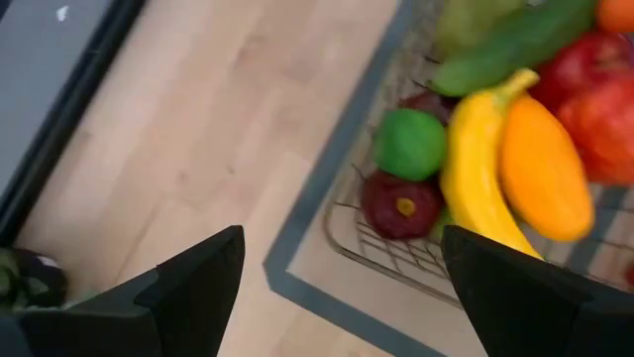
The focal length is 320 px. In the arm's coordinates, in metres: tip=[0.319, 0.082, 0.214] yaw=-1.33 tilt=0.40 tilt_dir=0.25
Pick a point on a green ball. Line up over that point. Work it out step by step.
Green ball: at (410, 140)
Going straight down, the gripper lands at: (331, 212)
Error right in the image ≈ 0.047 m
Error up in the image ≈ 0.050 m
Image right, in the arm's axes = (cos(yaw), sin(yaw)) = (cos(-1.33), sin(-1.33)) = (0.238, -0.971)
Image up, in the arm's axes = (-sin(yaw), cos(yaw)) = (0.971, 0.238)
Move = error right × image right + error up × image up = 0.047 × (0.238, -0.971) + 0.050 × (0.971, 0.238) = (0.060, -0.034) m
New position = tip + move = (0.319, 0.082) + (0.060, -0.034) = (0.379, 0.048) m
Distance to move = √(0.060² + (-0.034)²) = 0.069 m
Lined up already (within 0.02 m)? 0.069 ≥ 0.02, so no
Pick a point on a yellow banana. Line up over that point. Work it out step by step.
Yellow banana: at (470, 184)
Going straight down, the gripper lands at: (331, 212)
Error right in the image ≈ 0.092 m
Error up in the image ≈ 0.022 m
Image right, in the arm's axes = (cos(yaw), sin(yaw)) = (cos(-1.33), sin(-1.33)) = (0.238, -0.971)
Image up, in the arm's axes = (-sin(yaw), cos(yaw)) = (0.971, 0.238)
Move = error right × image right + error up × image up = 0.092 × (0.238, -0.971) + 0.022 × (0.971, 0.238) = (0.043, -0.084) m
New position = tip + move = (0.319, 0.082) + (0.043, -0.084) = (0.362, -0.002) m
Distance to move = √(0.043² + (-0.084)²) = 0.094 m
Lined up already (within 0.02 m)? 0.094 ≥ 0.02, so no
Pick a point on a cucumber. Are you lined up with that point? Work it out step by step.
Cucumber: at (525, 41)
Going straight down, the gripper lands at: (331, 212)
Error right in the image ≈ 0.138 m
Error up in the image ≈ 0.125 m
Image right, in the arm's axes = (cos(yaw), sin(yaw)) = (cos(-1.33), sin(-1.33)) = (0.238, -0.971)
Image up, in the arm's axes = (-sin(yaw), cos(yaw)) = (0.971, 0.238)
Move = error right × image right + error up × image up = 0.138 × (0.238, -0.971) + 0.125 × (0.971, 0.238) = (0.154, -0.104) m
New position = tip + move = (0.319, 0.082) + (0.154, -0.104) = (0.473, -0.022) m
Distance to move = √(0.154² + (-0.104)²) = 0.186 m
Lined up (within 0.02 m)? 0.186 ≥ 0.02, so no
